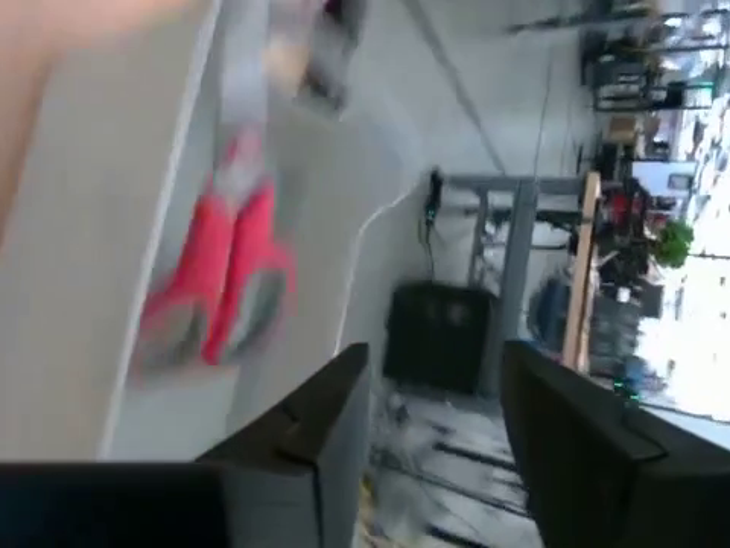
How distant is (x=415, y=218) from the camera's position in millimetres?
2320

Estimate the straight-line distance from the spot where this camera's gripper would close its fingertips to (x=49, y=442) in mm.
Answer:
96

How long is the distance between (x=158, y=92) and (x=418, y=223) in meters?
2.241

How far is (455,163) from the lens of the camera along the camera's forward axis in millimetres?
2832

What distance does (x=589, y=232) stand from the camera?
66.16 inches

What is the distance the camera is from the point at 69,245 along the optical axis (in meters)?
0.136

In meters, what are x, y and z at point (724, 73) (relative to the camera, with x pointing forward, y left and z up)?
(3.245, -2.482, 1.380)

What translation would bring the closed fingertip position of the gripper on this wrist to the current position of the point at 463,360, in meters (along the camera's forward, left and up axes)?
(1.810, -0.374, -0.320)

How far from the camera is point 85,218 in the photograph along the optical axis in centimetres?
13.5

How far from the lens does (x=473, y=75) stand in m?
2.915

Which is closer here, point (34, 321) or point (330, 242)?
point (34, 321)

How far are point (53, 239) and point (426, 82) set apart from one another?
2.469 metres

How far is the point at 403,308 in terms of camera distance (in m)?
2.104

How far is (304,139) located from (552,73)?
159.56 inches

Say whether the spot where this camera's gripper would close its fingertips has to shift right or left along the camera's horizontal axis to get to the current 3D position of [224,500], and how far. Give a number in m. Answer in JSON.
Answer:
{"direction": "left", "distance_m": 0.025}

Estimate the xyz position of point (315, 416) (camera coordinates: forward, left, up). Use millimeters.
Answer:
(70, 7, -20)

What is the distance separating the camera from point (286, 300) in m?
0.248

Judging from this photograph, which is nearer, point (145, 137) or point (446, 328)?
point (145, 137)

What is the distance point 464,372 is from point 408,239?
676 millimetres

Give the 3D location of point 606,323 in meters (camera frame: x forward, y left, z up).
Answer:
(2.853, -1.440, -0.295)

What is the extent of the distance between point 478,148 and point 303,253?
3.075m

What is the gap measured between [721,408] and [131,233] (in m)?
3.454

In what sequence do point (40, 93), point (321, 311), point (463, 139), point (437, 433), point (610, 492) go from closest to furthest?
1. point (610, 492)
2. point (40, 93)
3. point (321, 311)
4. point (437, 433)
5. point (463, 139)

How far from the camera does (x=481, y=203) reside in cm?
244.4

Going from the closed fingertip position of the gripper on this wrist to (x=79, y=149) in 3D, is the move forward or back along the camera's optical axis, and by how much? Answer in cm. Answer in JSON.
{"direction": "forward", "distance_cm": 3.5}

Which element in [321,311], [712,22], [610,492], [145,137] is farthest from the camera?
[712,22]
